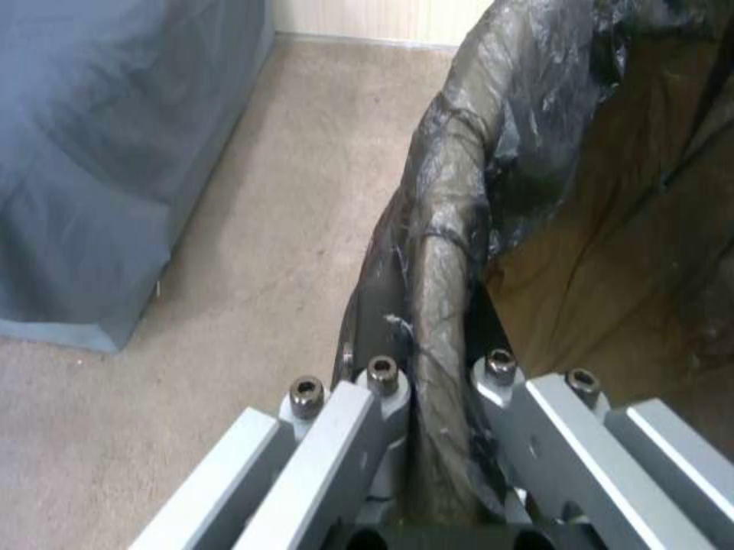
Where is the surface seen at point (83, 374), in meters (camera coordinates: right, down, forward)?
(-0.421, 0.105, 0.546)

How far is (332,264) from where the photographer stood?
0.639 metres

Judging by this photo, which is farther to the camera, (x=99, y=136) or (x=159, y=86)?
(x=159, y=86)

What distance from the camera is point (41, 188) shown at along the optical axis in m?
0.358

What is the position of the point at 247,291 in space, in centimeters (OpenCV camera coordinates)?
(-19.9, 1.4, 61.6)

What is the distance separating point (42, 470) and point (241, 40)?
2.021ft

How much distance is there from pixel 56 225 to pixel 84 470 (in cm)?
25.7

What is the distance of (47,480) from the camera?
1.560 feet

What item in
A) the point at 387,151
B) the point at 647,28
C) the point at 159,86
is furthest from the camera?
the point at 387,151

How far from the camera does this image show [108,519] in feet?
1.487

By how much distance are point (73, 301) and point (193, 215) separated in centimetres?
30.0

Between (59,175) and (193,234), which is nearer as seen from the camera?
(59,175)

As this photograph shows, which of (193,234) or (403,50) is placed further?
(403,50)

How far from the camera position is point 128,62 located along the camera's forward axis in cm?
44.9

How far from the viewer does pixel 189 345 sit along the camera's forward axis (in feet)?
1.867

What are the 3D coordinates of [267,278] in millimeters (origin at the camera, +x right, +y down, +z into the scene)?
(-167, -2, 628)

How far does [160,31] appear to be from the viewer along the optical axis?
495 mm

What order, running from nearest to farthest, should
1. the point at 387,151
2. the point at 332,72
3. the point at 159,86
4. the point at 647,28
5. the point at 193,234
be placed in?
the point at 647,28 < the point at 159,86 < the point at 193,234 < the point at 387,151 < the point at 332,72

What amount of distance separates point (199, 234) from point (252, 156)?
17.9 centimetres

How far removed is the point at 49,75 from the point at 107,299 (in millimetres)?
190

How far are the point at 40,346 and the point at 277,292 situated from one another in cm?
36.6

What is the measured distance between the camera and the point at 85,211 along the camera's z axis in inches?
15.28

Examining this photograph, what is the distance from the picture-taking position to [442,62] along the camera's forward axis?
0.952 m
